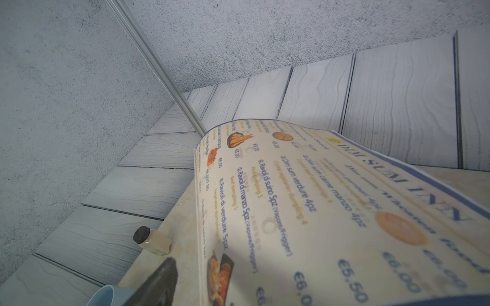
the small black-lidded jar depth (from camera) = 45.4 centimetres
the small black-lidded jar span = 10.3 centimetres
